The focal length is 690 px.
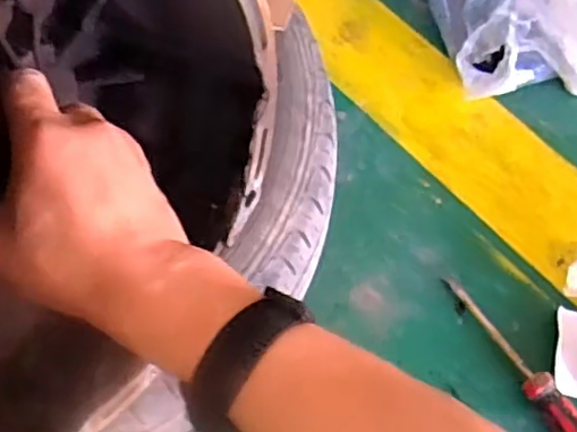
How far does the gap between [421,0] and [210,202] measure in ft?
1.548

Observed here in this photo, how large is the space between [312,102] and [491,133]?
0.271m

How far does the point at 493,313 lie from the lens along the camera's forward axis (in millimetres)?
642

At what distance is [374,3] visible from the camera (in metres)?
0.820

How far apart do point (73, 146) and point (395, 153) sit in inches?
17.98

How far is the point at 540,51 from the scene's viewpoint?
28.14 inches

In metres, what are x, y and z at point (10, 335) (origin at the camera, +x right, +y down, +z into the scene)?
(-0.175, 0.075, 0.437)

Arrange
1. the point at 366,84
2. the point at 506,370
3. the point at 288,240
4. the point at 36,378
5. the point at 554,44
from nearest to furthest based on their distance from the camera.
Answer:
the point at 36,378, the point at 288,240, the point at 506,370, the point at 554,44, the point at 366,84

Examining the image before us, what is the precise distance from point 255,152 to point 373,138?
307 millimetres

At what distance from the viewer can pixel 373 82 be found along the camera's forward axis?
76.8 cm

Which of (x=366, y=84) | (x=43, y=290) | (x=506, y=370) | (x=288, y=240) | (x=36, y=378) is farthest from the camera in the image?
(x=366, y=84)

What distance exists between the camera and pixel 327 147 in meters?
0.545

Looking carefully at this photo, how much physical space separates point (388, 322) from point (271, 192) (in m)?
0.207

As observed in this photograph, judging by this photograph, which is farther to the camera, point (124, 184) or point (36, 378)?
point (36, 378)

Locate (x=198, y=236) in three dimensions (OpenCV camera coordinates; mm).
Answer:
(-61, 14, 470)

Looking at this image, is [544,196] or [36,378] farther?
[544,196]

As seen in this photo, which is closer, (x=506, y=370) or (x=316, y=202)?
(x=316, y=202)

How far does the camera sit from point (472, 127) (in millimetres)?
744

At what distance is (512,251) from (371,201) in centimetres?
14.7

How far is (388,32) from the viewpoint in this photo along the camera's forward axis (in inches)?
31.80

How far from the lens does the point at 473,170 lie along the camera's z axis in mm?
728

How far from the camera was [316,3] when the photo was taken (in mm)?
814

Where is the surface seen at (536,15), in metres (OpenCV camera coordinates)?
(0.241, -0.194, 0.678)
